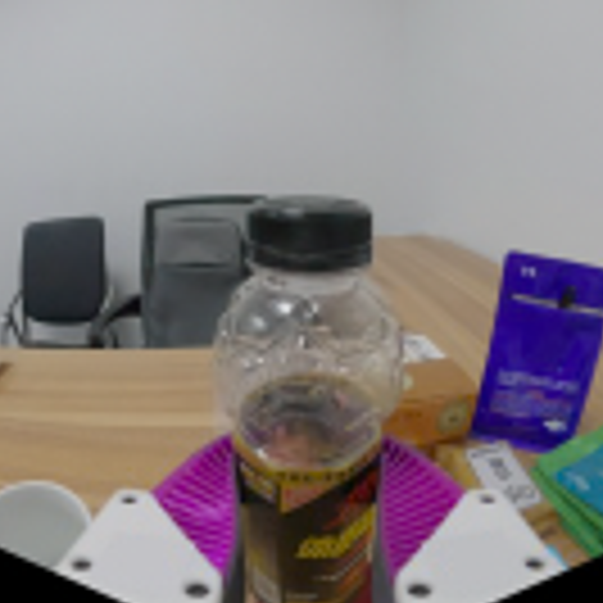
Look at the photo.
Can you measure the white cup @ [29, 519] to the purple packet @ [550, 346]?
46 centimeters
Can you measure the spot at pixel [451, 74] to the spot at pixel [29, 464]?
151 centimeters
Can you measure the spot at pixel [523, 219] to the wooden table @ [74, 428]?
109 centimeters
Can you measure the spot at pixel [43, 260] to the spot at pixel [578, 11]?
186 centimeters
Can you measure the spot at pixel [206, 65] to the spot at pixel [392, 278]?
118 centimeters
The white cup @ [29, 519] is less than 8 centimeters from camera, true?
no
